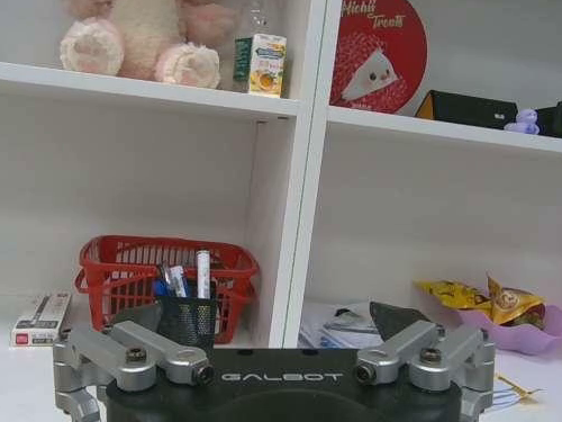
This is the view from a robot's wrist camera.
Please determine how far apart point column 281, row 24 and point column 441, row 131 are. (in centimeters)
25.6 cm.
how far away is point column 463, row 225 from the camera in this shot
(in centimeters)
88.4 cm.
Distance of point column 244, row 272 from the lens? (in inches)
23.6 in.
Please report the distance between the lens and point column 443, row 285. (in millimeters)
807 mm.
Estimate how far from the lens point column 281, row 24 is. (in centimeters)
60.2 cm.
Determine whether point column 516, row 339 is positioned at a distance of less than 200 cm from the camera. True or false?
True.
